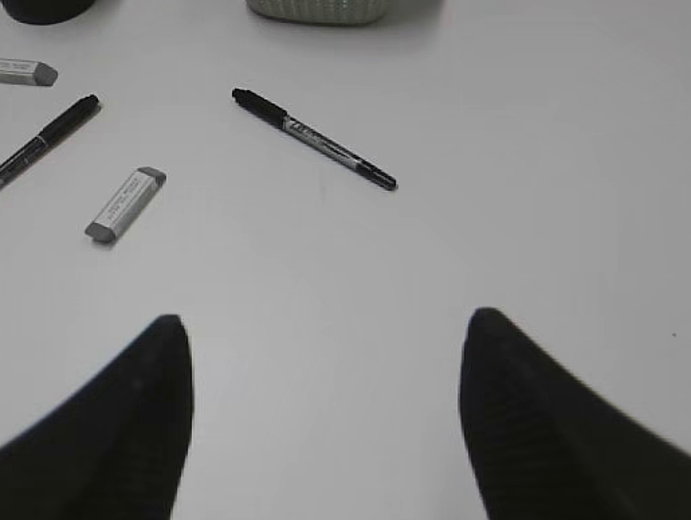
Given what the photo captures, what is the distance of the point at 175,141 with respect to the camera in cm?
44.8

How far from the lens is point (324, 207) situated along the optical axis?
420 millimetres

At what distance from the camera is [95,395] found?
90 mm

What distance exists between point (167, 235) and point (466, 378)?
32.0 cm

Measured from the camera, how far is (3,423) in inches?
13.74

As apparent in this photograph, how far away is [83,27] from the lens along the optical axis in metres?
0.506

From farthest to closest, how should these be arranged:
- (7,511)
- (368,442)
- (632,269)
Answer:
(632,269) > (368,442) > (7,511)

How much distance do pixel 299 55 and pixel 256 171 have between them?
0.114 meters

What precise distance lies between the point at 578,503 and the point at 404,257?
328 mm

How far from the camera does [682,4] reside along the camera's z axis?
0.522m

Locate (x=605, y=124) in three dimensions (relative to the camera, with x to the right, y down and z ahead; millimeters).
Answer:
(180, -94, 457)

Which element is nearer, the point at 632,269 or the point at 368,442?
the point at 368,442

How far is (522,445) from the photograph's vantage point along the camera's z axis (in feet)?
0.305

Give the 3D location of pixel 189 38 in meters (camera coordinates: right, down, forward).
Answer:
(-0.120, -0.171, 0.501)

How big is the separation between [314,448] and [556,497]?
0.274 meters

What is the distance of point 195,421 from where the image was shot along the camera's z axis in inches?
13.77

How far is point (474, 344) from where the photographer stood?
0.112 m

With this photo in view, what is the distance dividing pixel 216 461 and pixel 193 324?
78 mm

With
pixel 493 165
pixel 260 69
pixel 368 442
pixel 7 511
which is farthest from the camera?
pixel 260 69

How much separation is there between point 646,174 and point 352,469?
0.269 meters

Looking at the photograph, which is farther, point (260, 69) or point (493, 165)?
point (260, 69)

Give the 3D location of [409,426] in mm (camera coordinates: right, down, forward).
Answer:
(33, 86, 349)

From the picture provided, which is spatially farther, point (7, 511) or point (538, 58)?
point (538, 58)
